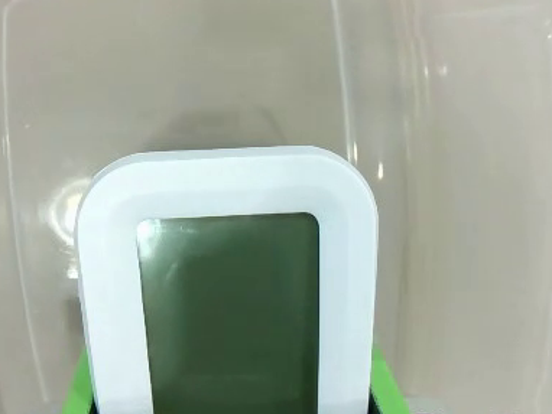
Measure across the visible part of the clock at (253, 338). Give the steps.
Physical size: about 6.1 cm
Opposite edges: (88, 343), (372, 336)
Size in pixels = sqrt((372 - 88)^2 + (343 - 336)^2) = 284 px
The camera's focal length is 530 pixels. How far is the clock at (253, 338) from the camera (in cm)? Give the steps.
Depth = focal length * physical size / size in pixels = 530 * 6.1 / 284 = 11.4 cm
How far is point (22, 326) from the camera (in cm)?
17.9
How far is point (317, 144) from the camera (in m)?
0.176
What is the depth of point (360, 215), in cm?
10.6
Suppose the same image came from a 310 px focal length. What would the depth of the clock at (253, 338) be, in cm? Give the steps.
Depth = focal length * physical size / size in pixels = 310 * 6.1 / 284 = 6.7 cm
